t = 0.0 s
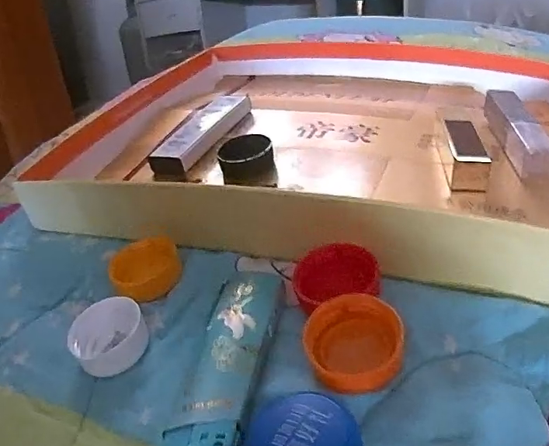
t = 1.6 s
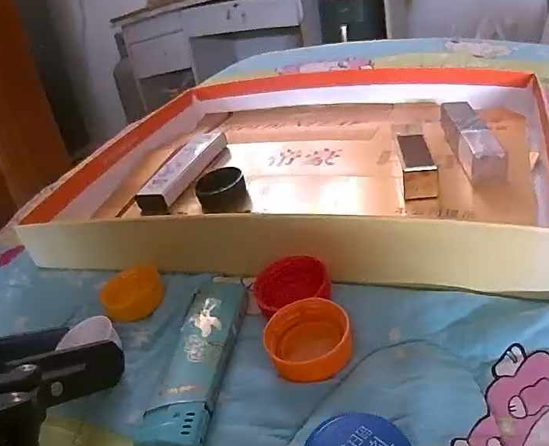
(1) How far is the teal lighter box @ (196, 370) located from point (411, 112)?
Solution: About 26.3 centimetres
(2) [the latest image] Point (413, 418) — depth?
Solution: About 13.2 centimetres
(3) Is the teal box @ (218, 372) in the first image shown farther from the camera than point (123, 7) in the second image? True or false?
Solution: False
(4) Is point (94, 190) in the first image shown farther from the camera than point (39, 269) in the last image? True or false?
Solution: False
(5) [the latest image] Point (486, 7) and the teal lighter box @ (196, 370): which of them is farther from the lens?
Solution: Point (486, 7)
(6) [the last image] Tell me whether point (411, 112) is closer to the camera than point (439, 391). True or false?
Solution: False
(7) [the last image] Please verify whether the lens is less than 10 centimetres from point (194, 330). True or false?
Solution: False
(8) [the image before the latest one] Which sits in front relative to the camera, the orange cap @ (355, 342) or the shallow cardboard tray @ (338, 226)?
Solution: The orange cap
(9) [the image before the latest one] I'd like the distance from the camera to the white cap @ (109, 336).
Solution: About 16.7 centimetres
